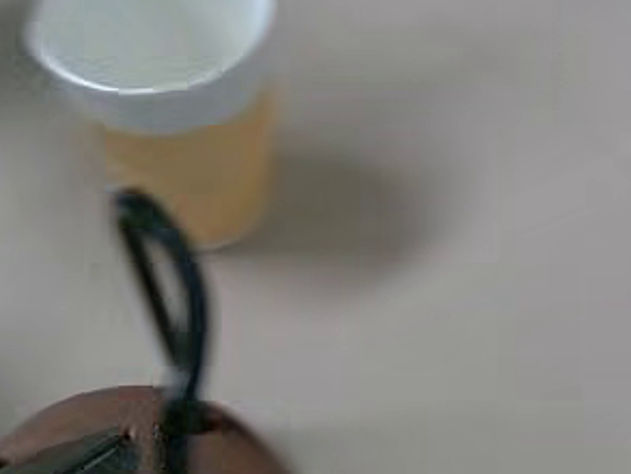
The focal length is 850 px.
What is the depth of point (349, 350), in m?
0.29
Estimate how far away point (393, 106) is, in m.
0.34
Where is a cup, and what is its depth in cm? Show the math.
Position in the image: (151, 31)
Edges: (102, 135), (272, 25)
Size in pixels = √((272 − 102)² + (135 − 25)²) = 202 px
Physical size ≈ 6.2 cm
Depth = focal length × physical size ÷ size in pixels = 850 × 6.2 ÷ 202 = 26.1 cm
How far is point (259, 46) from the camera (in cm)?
25.2
